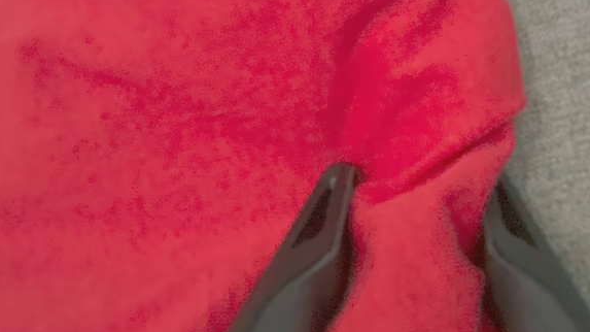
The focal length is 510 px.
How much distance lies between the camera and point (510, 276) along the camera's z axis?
0.076 m

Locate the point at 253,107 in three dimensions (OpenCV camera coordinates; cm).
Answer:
(-0.9, -1.4, 12.0)

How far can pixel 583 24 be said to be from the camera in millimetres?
89

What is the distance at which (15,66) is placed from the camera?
142 millimetres

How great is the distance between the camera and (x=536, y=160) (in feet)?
0.291

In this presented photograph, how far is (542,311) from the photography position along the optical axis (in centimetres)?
6.9

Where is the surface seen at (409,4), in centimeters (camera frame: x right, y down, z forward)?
(2.3, -3.4, 10.1)

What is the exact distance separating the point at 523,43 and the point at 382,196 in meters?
0.042

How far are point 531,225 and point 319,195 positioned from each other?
0.040 m

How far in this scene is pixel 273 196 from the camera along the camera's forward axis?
0.390 ft

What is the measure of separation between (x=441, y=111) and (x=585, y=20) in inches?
1.32

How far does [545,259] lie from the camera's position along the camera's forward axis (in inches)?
3.01

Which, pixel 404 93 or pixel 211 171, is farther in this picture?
pixel 211 171

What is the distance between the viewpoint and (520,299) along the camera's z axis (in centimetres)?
7.3

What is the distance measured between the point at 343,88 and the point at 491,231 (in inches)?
1.83
